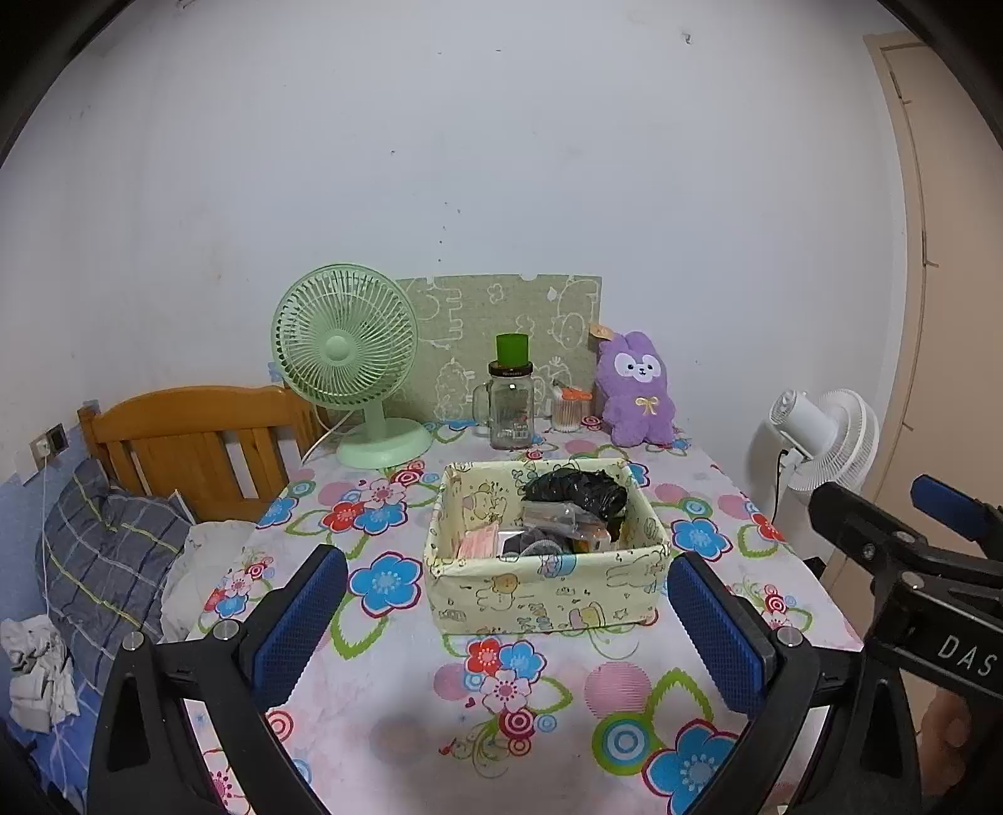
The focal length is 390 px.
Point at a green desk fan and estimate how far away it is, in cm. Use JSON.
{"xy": [348, 370], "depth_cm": 49.6}
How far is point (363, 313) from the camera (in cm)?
46.2
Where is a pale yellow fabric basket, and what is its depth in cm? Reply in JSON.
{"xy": [546, 590], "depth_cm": 28.9}
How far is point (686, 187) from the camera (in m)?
0.595
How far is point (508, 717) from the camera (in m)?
0.243
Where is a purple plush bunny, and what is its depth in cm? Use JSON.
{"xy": [637, 392], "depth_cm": 64.5}
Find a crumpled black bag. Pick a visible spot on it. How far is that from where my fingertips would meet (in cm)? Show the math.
Where the fingertips would meet: pixel (504, 539), depth ≈ 13.1 cm
Crumpled black bag: pixel (574, 489), depth ≈ 35.4 cm
Forward = object depth − fingertip depth = 35.4 − 13.1 = 22.3 cm
Right of the fingertips ≈ 6.5 cm
Down from the fingertips ≈ 1.3 cm
Distance = √(forward² + right² + down²) = √(22.3² + 6.5² + 1.3²) = 23.3 cm
